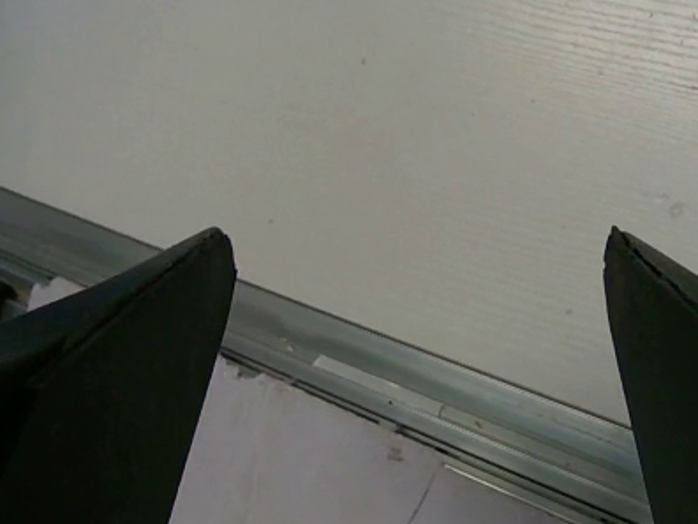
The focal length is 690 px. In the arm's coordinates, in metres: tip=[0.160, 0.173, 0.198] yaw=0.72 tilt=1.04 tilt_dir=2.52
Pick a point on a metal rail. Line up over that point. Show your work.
Metal rail: at (464, 381)
Spot straight below the gripper: (575, 247)
Offset right in the picture ≈ -0.054 m
Offset up in the picture ≈ -0.067 m
Picture right, in the arm's axes = (cos(yaw), sin(yaw)) = (cos(0.72), sin(0.72)) = (0.752, 0.659)
Picture up, in the arm's axes = (-sin(yaw), cos(yaw)) = (-0.659, 0.752)
Move = offset right * picture right + offset up * picture up = -0.054 * (0.752, 0.659) + (-0.067) * (-0.659, 0.752) = (0.004, -0.086) m
Target = tip + move = (0.160, 0.173) + (0.004, -0.086) = (0.164, 0.087) m
Distance to move = sqrt(0.004^2 + (-0.086)^2) = 0.086 m
Already lined up (within 0.02 m)? 0.086 >= 0.02, so no
